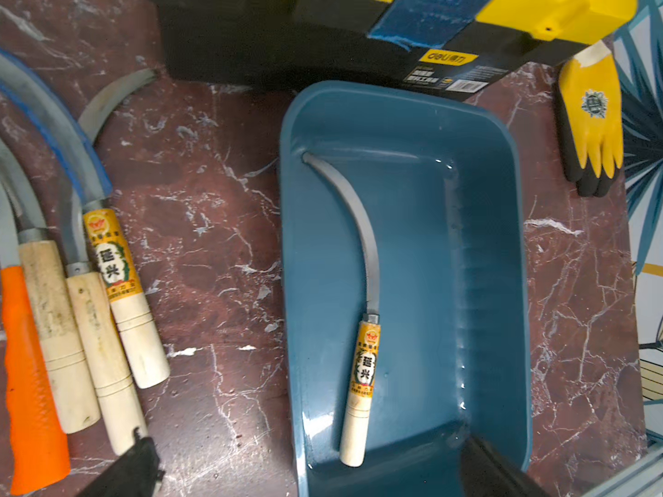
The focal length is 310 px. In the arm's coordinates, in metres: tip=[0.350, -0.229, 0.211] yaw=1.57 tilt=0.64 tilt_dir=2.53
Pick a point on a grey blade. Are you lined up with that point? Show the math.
Grey blade: at (339, 182)
Going straight down, the gripper lands at: (223, 344)
Gap right in the image: about 0.105 m
Gap up in the image: about 0.143 m
Image right, in the arm's axes = (cos(yaw), sin(yaw)) = (cos(1.57), sin(1.57)) = (0.001, 1.000)
Image up, in the arm's axes = (-sin(yaw), cos(yaw)) = (-1.000, 0.001)
Move = gap right * image right + gap up * image up = 0.105 * (0.001, 1.000) + 0.143 * (-1.000, 0.001) = (-0.143, 0.105) m
Target = tip + move = (0.350, -0.229) + (-0.143, 0.105) = (0.207, -0.124) m
Distance to move = sqrt((-0.143)^2 + 0.105^2) = 0.177 m
Lined up (within 0.02 m)? 0.177 >= 0.02, so no
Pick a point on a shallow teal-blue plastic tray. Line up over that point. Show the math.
Shallow teal-blue plastic tray: at (425, 153)
Going straight down, the gripper lands at: (223, 344)
Gap right in the image: about 0.213 m
Gap up in the image: about 0.187 m
Image right, in the arm's axes = (cos(yaw), sin(yaw)) = (cos(1.57), sin(1.57)) = (0.001, 1.000)
Image up, in the arm's axes = (-sin(yaw), cos(yaw)) = (-1.000, 0.001)
Move = gap right * image right + gap up * image up = 0.213 * (0.001, 1.000) + 0.187 * (-1.000, 0.001) = (-0.187, 0.213) m
Target = tip + move = (0.350, -0.229) + (-0.187, 0.213) = (0.163, -0.016) m
Distance to move = sqrt((-0.187)^2 + 0.213^2) = 0.283 m
Lined up to begin with (within 0.02 m)? 0.283 >= 0.02, so no
